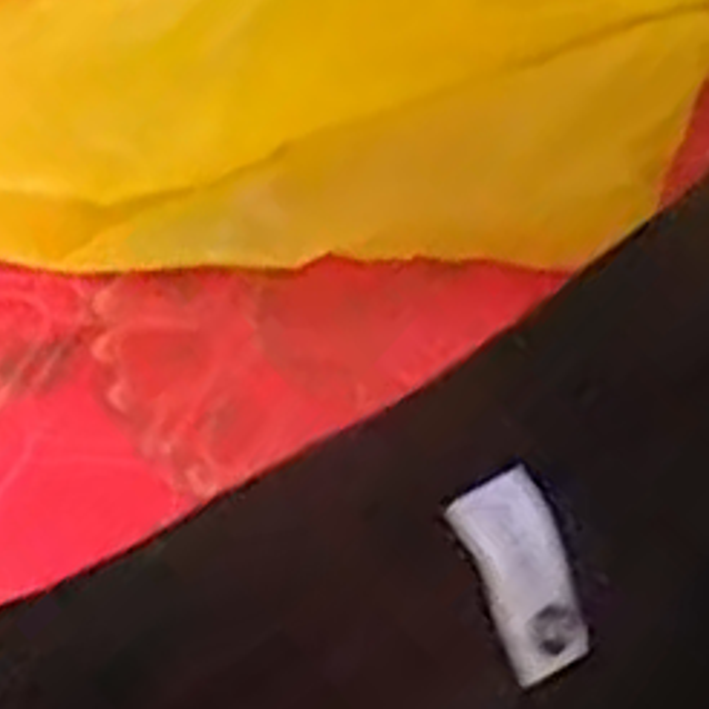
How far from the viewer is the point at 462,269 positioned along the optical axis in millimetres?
1052

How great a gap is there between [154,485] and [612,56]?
36.7cm

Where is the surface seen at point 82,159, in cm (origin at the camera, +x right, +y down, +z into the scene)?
(-16.6, -11.8, 104.8)

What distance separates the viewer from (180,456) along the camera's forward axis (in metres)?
1.05

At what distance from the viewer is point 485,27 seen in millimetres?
1060

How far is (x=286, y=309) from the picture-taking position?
3.426 feet

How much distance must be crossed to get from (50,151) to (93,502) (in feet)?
0.73

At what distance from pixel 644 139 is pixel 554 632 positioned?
2.456 ft

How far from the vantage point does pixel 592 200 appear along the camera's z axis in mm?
1062

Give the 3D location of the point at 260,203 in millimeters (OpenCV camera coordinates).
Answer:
(-58, -93, 1066)

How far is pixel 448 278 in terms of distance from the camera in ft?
3.44

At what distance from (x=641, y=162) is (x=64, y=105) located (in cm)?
34.6

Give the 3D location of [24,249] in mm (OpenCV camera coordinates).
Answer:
(-206, -66, 1070)

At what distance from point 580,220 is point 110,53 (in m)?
0.30

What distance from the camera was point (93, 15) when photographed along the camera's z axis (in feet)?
3.29

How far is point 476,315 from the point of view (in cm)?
103.9

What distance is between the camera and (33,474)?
979mm
